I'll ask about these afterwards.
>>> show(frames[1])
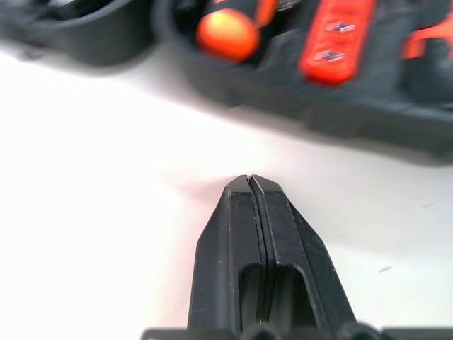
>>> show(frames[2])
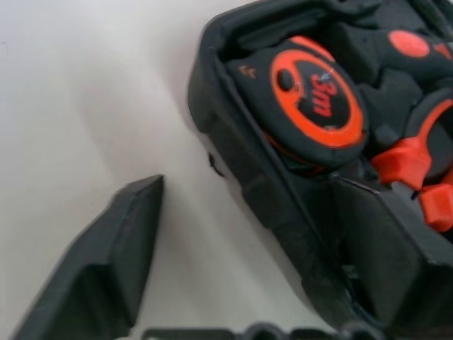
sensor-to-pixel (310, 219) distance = 8.9 centimeters
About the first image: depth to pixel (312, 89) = 9.3 centimeters
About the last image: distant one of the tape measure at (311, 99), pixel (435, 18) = pixel (435, 18)
